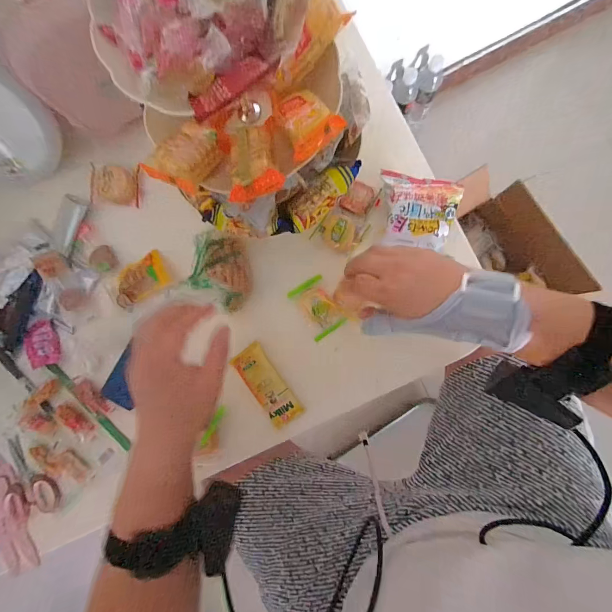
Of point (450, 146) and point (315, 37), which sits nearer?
point (315, 37)

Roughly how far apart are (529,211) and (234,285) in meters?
0.673

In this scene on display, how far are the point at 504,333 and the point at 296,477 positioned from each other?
0.354 metres

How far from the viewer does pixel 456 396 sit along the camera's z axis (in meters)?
0.469

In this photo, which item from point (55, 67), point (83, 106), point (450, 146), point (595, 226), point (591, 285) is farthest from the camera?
point (450, 146)

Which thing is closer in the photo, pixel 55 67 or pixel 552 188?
pixel 55 67

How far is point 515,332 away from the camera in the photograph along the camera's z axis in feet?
0.881

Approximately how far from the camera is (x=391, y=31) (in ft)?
3.579

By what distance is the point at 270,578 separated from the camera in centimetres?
41.6

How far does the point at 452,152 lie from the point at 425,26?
1.368ft

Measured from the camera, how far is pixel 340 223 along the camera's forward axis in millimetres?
417

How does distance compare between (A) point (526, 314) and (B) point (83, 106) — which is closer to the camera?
(A) point (526, 314)

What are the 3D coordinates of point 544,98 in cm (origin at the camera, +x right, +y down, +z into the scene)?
(70.9, -61.7, 94.0)

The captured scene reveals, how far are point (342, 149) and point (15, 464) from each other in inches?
24.65

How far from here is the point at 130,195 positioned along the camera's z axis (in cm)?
45.2

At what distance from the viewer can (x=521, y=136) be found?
100.6 cm

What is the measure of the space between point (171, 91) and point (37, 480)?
534 mm

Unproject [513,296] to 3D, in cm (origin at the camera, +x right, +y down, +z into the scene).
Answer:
(17.8, -0.9, 27.1)

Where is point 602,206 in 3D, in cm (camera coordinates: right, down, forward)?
(86.3, -29.0, 91.8)

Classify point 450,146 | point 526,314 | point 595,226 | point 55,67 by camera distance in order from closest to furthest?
point 526,314 → point 55,67 → point 595,226 → point 450,146

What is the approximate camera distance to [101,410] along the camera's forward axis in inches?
17.41

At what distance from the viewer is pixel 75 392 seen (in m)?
0.441

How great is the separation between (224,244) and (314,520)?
0.390 m
